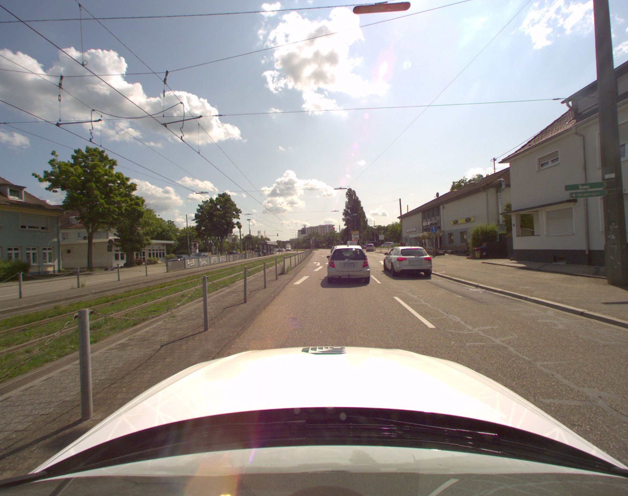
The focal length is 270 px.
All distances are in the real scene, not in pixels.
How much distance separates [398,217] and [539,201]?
3925 cm

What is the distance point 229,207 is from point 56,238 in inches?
1144

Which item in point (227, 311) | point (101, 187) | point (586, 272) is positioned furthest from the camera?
point (101, 187)

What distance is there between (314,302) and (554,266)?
12.3m

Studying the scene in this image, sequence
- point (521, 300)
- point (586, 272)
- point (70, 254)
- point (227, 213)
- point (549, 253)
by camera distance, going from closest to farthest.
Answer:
point (521, 300) → point (586, 272) → point (549, 253) → point (70, 254) → point (227, 213)

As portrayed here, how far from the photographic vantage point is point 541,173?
48.8 ft

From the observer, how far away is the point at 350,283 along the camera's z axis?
1093cm

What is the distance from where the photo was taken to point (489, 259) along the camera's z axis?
1864 centimetres

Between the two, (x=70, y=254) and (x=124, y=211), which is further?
(x=70, y=254)

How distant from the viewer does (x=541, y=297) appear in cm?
675

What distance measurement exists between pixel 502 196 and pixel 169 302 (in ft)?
96.8

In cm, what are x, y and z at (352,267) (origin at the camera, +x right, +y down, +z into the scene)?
(151, 74, 1037)

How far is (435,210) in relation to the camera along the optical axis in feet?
126

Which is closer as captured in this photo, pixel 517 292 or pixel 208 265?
pixel 517 292

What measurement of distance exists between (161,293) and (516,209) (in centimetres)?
1990

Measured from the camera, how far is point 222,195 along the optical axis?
193 feet

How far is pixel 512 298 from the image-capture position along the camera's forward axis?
7202 millimetres

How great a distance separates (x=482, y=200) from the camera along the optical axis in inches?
1085

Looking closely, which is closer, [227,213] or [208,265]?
[208,265]

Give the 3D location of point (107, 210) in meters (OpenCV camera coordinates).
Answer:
(-19.09, -3.39, 25.02)

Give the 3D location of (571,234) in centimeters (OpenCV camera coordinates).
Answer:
(1304, -69, 1318)

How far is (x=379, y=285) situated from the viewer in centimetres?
1026

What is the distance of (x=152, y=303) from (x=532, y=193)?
65.8 feet
